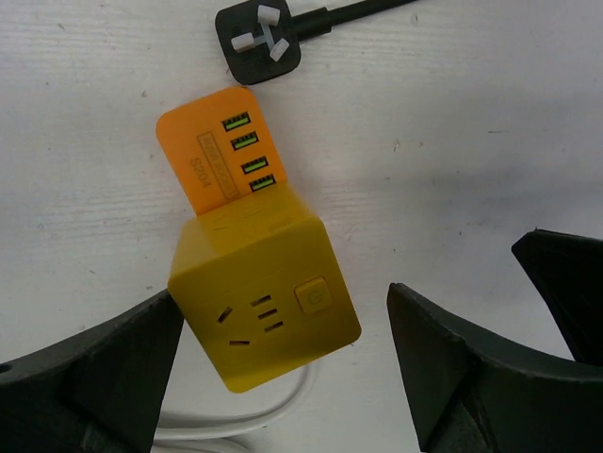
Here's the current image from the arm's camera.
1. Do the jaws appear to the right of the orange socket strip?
yes
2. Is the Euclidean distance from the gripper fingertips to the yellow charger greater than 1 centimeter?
yes
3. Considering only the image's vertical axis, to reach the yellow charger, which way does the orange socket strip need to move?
down
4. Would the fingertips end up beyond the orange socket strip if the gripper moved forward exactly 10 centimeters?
yes
